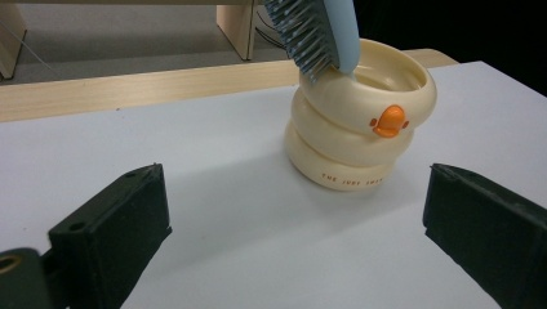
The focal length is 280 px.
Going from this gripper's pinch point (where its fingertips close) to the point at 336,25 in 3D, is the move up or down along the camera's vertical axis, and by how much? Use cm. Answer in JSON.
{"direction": "up", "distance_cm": 7.5}

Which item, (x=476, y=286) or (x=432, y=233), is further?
(x=476, y=286)

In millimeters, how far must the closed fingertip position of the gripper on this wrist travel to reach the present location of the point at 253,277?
106

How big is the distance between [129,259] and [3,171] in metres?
0.22

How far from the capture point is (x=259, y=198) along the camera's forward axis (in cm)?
23.1

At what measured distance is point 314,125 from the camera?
21.1 centimetres

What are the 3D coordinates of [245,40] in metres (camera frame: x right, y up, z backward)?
(-0.166, 0.685, -1.669)

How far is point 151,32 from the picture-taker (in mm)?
1826

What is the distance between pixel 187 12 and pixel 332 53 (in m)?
2.34

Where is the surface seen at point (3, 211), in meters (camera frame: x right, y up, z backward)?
(-0.185, -0.039, -0.190)

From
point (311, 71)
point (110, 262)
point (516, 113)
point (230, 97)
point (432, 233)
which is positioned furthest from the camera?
point (516, 113)

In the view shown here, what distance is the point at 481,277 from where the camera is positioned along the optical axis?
0.236 feet

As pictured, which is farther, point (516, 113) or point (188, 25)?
point (188, 25)

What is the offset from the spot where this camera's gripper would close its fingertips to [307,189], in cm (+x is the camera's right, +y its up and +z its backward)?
(2.0, -2.3, -13.1)

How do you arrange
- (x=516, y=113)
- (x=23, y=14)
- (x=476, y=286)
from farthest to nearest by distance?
(x=23, y=14) > (x=516, y=113) > (x=476, y=286)

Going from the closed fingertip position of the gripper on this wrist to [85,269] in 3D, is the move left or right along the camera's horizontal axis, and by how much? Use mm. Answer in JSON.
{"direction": "left", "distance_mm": 50}

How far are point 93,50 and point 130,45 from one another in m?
0.20

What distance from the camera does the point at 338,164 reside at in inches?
8.71

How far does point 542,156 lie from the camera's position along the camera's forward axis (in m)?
0.33

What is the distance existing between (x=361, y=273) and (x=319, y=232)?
41 mm

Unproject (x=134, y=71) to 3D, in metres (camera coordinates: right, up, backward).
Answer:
(-0.740, 0.447, -1.486)

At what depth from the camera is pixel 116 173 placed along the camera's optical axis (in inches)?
8.95

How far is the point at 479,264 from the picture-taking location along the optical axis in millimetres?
73

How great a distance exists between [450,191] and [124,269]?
0.299 ft

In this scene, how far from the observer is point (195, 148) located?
0.848 ft

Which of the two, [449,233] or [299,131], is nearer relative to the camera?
[449,233]

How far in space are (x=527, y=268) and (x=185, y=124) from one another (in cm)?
26.7
